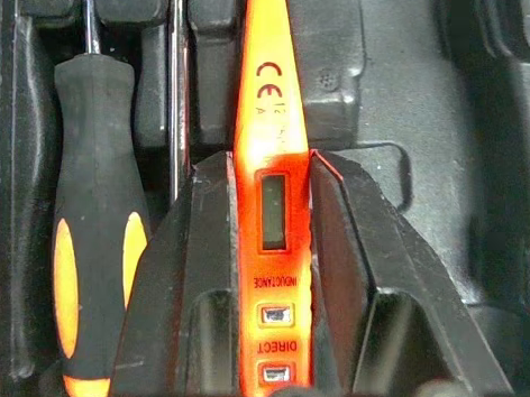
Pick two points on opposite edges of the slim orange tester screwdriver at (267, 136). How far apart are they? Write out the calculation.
Actual size ≈ 1.6 cm
Edges: (233, 137), (306, 136)
Size in the image = sqrt((306 - 233)^2 + (137 - 136)^2) = 73 px
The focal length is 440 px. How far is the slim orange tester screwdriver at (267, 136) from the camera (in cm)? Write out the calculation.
Depth = focal length * actual size / size in the image = 440 * 1.6 / 73 = 9.6 cm
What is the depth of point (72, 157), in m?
0.102
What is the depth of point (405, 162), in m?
0.122
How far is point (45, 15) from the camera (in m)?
0.106
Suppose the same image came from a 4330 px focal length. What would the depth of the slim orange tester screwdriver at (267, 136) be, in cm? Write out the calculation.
Depth = focal length * actual size / size in the image = 4330 * 1.6 / 73 = 94.9 cm
